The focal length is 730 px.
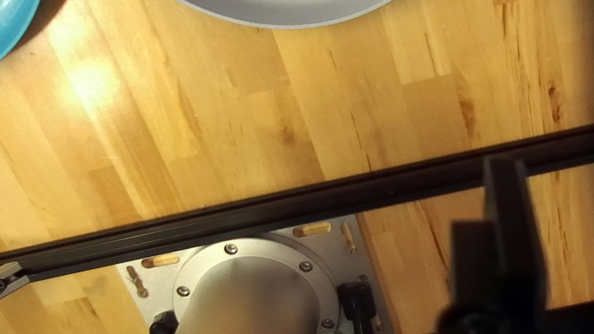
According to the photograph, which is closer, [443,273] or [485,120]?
[485,120]

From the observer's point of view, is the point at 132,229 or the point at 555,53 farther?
the point at 132,229

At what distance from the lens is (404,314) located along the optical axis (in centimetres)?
57.1

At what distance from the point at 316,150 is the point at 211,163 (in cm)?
7.5

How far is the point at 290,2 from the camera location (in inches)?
18.27

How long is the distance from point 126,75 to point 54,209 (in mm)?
125

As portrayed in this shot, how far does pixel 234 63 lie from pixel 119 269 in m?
0.192

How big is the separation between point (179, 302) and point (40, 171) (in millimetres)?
138

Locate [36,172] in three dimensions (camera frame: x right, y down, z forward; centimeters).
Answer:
(-18.0, 0.4, 55.7)

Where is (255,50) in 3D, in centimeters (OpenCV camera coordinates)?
(-2.5, -7.5, 49.1)

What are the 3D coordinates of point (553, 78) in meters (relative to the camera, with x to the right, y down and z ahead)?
(0.170, -0.060, 0.467)

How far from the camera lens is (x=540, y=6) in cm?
44.7

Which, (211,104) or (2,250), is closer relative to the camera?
(211,104)

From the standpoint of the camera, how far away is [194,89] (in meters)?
0.509

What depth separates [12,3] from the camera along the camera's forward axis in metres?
0.493

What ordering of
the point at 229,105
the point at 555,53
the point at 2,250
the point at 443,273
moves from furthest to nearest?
the point at 2,250 > the point at 443,273 > the point at 229,105 > the point at 555,53

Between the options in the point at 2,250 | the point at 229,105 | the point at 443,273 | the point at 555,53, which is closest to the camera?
the point at 555,53

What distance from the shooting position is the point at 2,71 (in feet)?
1.719

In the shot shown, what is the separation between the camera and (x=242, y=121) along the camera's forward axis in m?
0.516

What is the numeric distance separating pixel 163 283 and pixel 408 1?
0.285 m

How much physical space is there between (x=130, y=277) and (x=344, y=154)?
0.195 m

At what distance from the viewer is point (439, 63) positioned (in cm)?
47.5

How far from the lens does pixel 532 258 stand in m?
0.106
